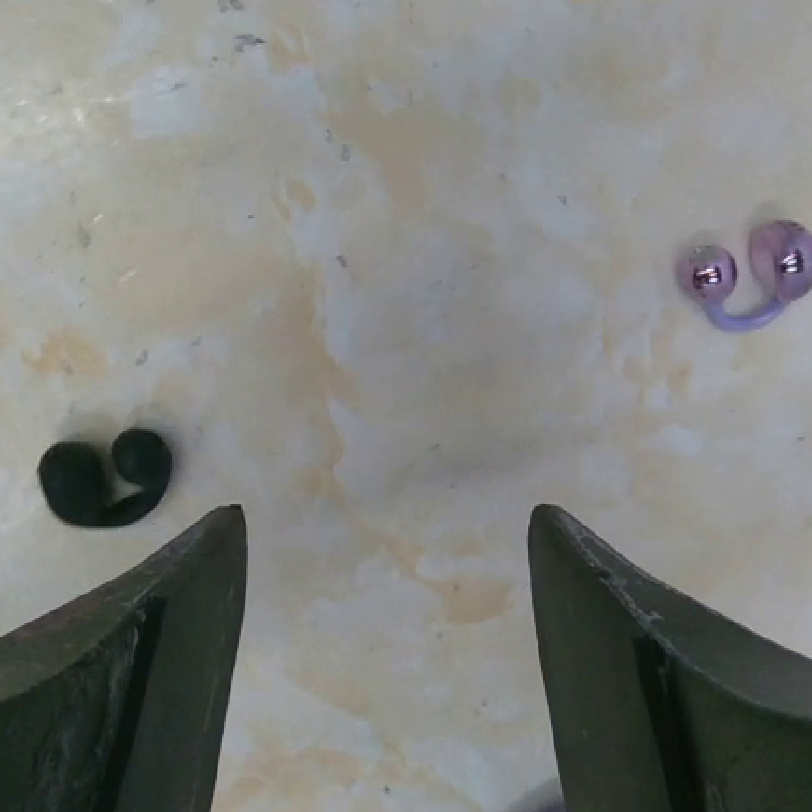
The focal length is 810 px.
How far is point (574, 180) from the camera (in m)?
0.178
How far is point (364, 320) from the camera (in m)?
0.178
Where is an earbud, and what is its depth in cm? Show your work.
Location: (75, 486)
Edges: (43, 493), (170, 470)
Span in pixels = sqrt((170 - 43)^2 + (493 - 470)^2) = 129 px
Actual span: about 2.6 cm
Depth = focal length * actual span / span in pixels = 810 * 2.6 / 129 = 16.3 cm
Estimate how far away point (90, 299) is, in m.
0.165
